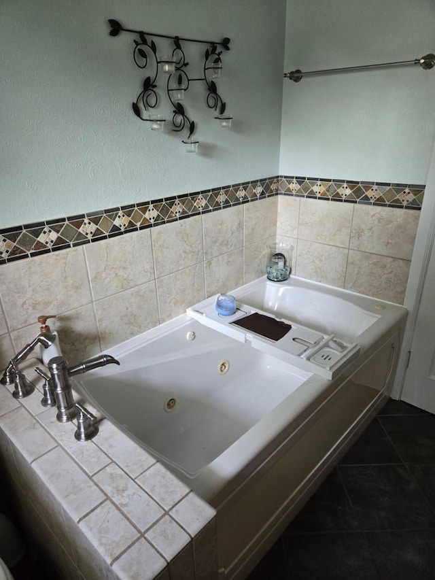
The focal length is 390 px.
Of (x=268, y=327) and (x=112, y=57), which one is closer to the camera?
(x=112, y=57)

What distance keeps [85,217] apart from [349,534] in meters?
1.62

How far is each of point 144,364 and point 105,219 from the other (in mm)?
653

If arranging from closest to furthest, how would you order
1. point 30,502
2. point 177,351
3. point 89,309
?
1. point 30,502
2. point 89,309
3. point 177,351

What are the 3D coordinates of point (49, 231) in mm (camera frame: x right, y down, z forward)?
(-595, -208, 1372)

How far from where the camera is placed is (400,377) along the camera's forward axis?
2.18 meters

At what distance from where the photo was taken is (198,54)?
1667 millimetres

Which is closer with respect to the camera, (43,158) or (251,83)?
(43,158)

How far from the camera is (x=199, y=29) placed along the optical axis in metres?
1.64

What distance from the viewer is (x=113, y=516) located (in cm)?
90

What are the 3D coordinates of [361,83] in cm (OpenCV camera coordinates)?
(69, -100, 187)

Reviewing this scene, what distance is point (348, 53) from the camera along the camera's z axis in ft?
6.10

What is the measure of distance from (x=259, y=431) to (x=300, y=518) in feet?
2.11

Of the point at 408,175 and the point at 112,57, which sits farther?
the point at 408,175

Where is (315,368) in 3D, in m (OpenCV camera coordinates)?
(0.39, 0.31, 1.55)

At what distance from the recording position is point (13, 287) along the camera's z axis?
1323 mm

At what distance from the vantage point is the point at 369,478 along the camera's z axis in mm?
1773

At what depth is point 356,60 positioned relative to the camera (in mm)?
1846

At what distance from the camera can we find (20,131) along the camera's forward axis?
4.04 feet

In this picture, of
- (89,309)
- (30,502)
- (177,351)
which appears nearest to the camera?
(30,502)

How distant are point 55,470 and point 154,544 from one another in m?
0.35

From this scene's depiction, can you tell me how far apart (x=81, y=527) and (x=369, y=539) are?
1.20m

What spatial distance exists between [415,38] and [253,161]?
2.89ft
